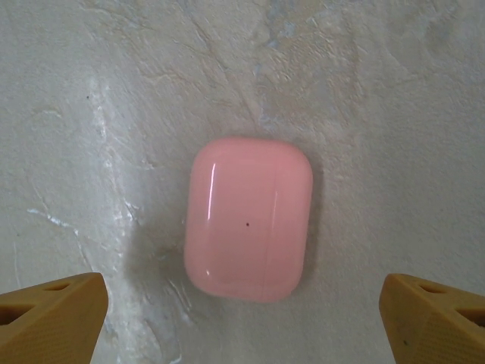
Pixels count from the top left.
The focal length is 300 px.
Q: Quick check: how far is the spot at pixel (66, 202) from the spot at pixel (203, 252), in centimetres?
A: 6.5 centimetres
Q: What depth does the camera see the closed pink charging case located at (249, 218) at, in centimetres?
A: 10.6 centimetres
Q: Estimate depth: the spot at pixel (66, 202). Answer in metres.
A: 0.124 metres
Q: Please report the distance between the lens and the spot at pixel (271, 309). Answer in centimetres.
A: 12.6 centimetres
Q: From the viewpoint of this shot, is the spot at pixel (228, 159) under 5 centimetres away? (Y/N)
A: N
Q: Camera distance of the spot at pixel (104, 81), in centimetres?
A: 12.2 centimetres
